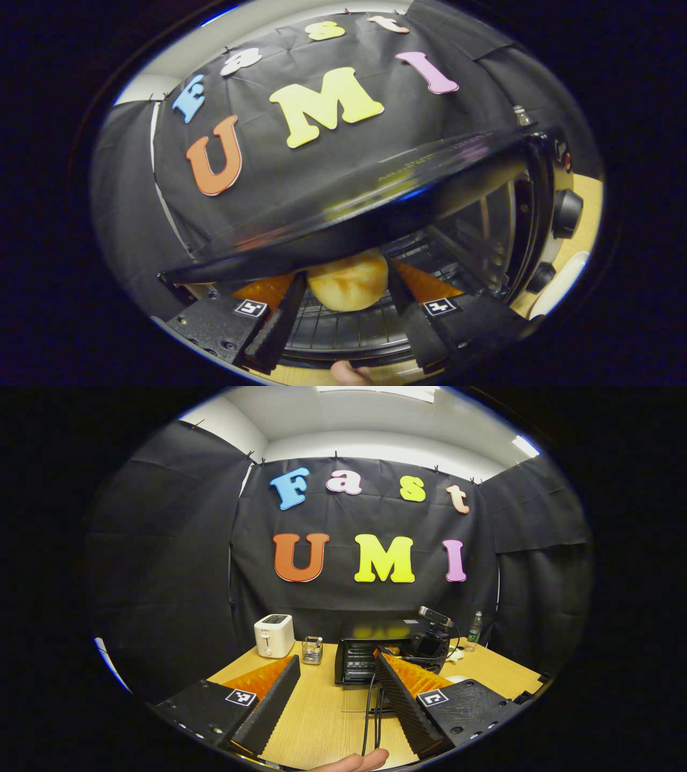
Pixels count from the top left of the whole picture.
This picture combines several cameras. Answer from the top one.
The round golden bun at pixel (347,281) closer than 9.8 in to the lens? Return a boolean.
true

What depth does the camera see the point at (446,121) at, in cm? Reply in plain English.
The point at (446,121) is at a depth of 46.8 cm.

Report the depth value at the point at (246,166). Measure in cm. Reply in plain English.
The point at (246,166) appears at a camera distance of 52.0 cm.

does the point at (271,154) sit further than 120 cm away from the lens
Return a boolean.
false

